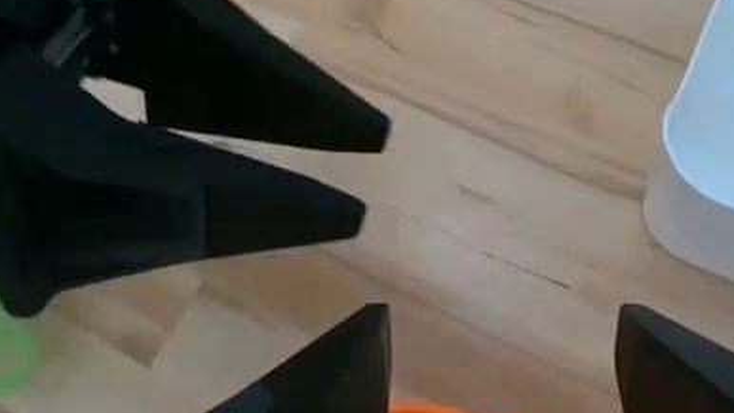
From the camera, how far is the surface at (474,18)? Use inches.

Roughly 11.8 inches.

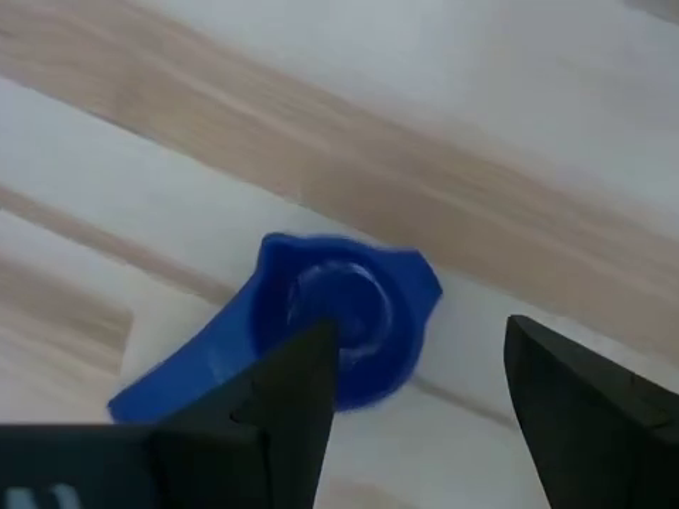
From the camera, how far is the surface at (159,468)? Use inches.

Roughly 1.5 inches.

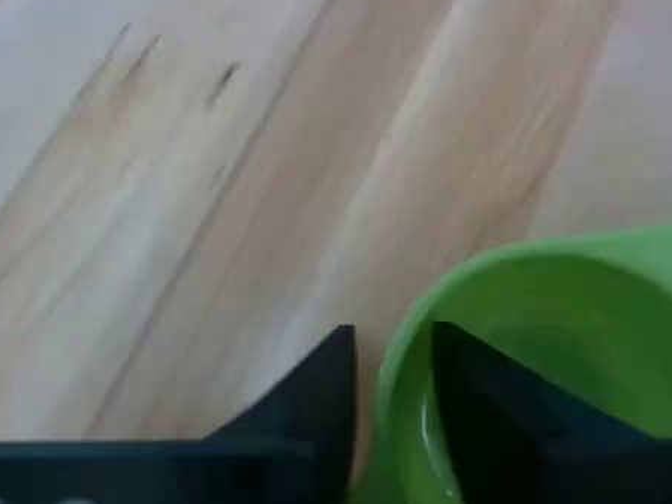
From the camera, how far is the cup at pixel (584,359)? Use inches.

Roughly 4.5 inches.

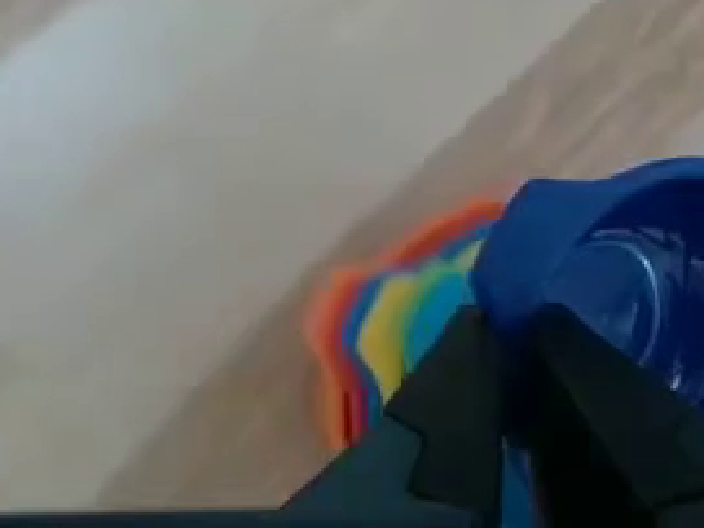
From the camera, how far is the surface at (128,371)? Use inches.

Roughly 8.3 inches.

